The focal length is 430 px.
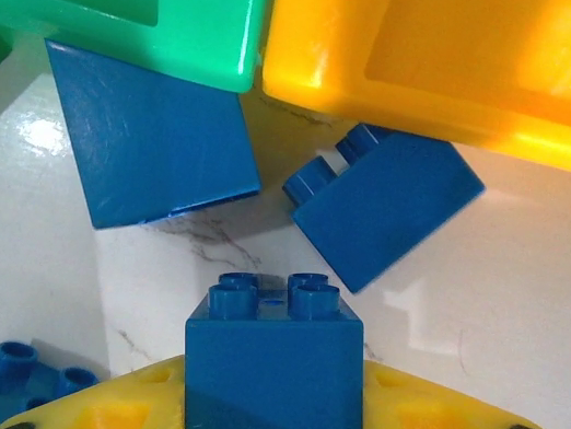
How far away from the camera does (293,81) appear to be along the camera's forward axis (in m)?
0.066

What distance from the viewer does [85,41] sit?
0.233 ft

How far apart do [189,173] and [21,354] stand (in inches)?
2.62

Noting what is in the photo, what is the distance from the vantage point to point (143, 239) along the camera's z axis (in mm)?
108

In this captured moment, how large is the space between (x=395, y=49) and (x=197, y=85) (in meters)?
0.035

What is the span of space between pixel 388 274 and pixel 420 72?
0.059m

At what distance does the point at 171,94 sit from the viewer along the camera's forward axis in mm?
77

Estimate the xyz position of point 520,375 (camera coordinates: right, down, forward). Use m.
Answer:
(0.061, 0.042, 0.112)

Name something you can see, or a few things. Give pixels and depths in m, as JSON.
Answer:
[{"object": "blue brick", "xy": [274, 371], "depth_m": 0.074}, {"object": "green bin", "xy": [207, 16], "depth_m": 0.062}]

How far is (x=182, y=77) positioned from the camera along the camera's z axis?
0.074 meters

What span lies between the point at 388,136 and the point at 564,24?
0.098 ft

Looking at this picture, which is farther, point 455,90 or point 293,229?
point 293,229

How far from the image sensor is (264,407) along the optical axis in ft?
0.241

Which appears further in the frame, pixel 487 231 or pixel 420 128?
pixel 487 231

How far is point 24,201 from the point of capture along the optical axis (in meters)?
0.106

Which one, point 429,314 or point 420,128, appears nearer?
point 420,128

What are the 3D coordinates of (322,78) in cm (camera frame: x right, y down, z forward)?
(0.5, -2.1, 6.5)

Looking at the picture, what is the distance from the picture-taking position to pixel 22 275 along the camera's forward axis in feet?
0.349
